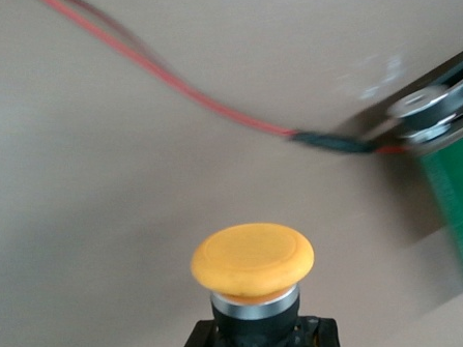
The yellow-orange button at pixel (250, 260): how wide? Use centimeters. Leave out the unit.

3.9

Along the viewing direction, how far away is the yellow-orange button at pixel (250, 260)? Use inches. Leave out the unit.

4.9

